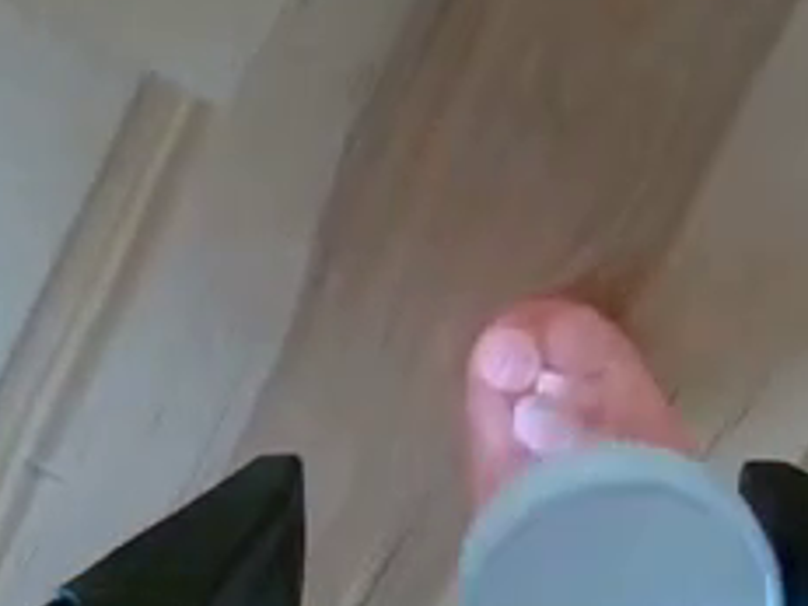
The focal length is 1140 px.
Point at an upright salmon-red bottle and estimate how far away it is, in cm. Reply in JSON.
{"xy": [613, 597], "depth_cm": 9.2}
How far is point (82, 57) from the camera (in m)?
0.141
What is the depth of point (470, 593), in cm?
9.2
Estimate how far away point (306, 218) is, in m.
0.146
